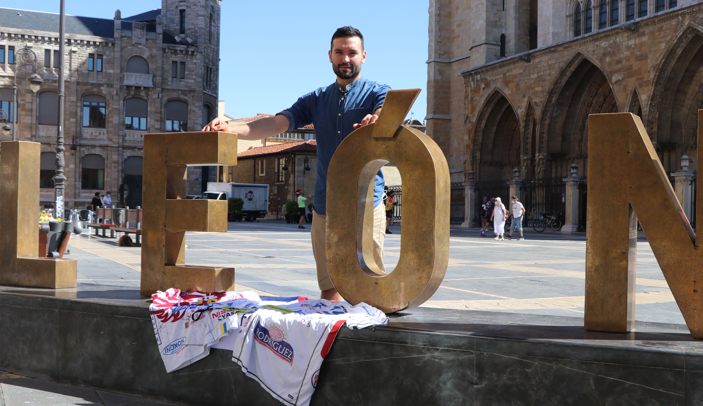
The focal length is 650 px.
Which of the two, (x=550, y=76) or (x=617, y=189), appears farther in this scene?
(x=550, y=76)

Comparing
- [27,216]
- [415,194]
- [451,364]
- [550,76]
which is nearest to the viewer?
[451,364]

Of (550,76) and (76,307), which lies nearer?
(76,307)

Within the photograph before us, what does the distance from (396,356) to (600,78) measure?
27.8 meters

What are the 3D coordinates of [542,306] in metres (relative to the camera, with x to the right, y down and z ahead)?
(1.74, 0.94, 5.88)

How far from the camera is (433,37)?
36.0 m

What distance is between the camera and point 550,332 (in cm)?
278

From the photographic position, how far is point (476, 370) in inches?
105

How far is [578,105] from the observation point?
28.6 metres

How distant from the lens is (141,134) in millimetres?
44838

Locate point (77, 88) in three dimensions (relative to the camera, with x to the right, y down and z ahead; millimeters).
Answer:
(-17551, -7325, 41949)

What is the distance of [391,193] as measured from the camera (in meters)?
24.5

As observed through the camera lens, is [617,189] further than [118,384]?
No

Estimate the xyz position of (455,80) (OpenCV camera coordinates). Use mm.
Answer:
(5737, -6736, 35785)

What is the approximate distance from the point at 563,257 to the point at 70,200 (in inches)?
1399

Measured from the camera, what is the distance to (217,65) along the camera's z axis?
157 ft

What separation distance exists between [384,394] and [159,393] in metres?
1.32

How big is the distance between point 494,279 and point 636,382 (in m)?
6.00

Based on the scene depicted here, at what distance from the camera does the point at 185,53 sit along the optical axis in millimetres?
44210

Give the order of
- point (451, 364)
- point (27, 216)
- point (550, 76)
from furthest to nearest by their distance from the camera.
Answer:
point (550, 76) > point (27, 216) > point (451, 364)

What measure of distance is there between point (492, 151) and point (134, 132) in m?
23.6

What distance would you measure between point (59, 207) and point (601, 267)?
724 inches

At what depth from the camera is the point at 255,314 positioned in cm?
325
